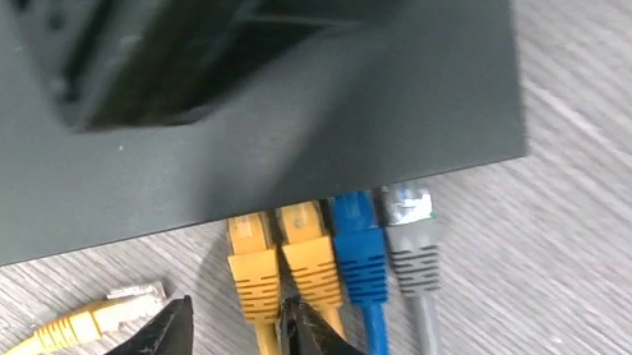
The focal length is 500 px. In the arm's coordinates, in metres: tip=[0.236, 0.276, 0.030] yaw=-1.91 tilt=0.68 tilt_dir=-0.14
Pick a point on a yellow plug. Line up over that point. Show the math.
Yellow plug: pixel (307, 249)
Spot straight below the gripper: (238, 312)
Offset right in the picture ≈ 0.020 m
Offset up in the picture ≈ 0.021 m
Picture right, in the arm's axes = (cos(yaw), sin(yaw)) = (cos(-1.91), sin(-1.91)) = (-0.333, -0.943)
Picture up, in the arm's axes = (-sin(yaw), cos(yaw)) = (0.943, -0.333)
Move = offset right × picture right + offset up × picture up = 0.020 × (-0.333, -0.943) + 0.021 × (0.943, -0.333) = (0.013, -0.026) m
New position = tip + move = (0.236, 0.276) + (0.013, -0.026) = (0.249, 0.250) m
Distance to move = √(0.013² + (-0.026)²) = 0.029 m
Lined up to begin with (within 0.02 m)? 0.029 ≥ 0.02, so no
